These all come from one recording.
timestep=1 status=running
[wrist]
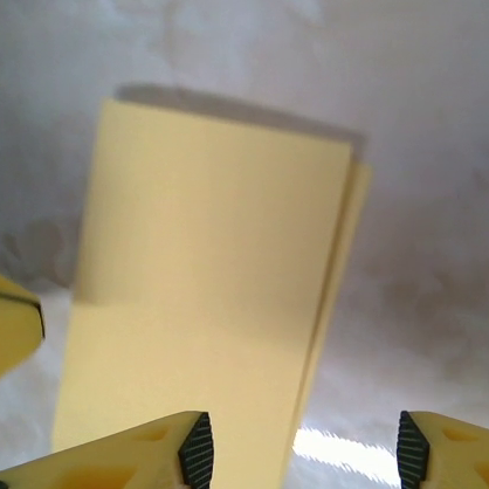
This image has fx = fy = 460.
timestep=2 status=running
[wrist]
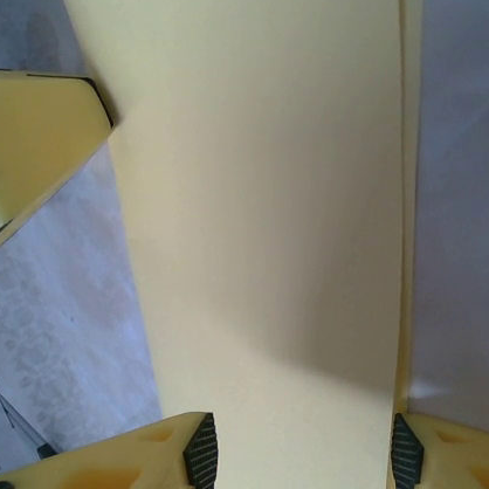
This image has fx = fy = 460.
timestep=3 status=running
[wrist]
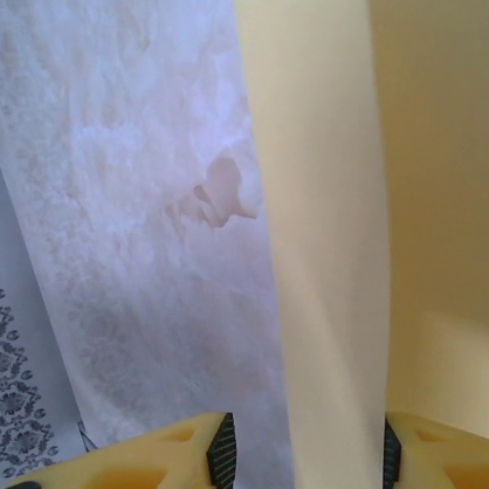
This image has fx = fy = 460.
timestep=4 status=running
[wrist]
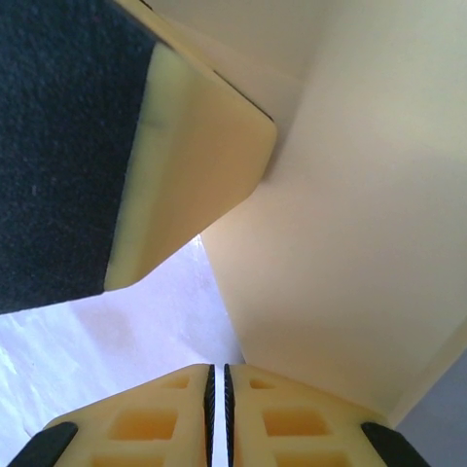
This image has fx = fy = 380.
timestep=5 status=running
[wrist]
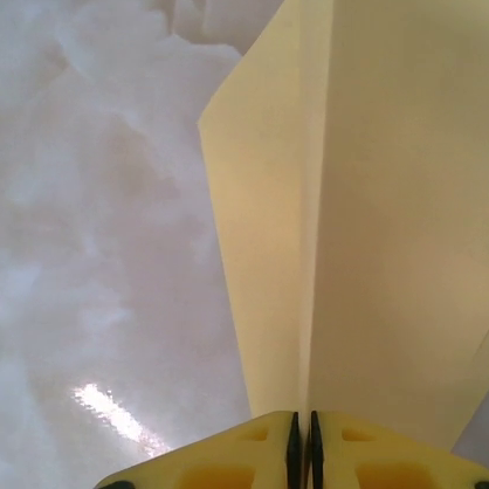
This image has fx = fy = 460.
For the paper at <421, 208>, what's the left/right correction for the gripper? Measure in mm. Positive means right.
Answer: +27
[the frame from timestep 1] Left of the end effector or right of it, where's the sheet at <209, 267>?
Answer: left
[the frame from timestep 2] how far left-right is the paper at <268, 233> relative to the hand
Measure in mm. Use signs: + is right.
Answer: -8
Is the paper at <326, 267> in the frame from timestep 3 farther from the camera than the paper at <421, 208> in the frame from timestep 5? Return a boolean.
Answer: True
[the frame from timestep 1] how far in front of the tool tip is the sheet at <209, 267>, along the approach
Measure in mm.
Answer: 64
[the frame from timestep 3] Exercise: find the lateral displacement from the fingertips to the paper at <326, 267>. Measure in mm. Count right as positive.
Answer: +7
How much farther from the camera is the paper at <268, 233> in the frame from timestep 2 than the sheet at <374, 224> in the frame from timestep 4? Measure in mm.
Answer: 25
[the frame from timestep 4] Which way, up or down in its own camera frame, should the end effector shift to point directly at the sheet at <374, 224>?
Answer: up
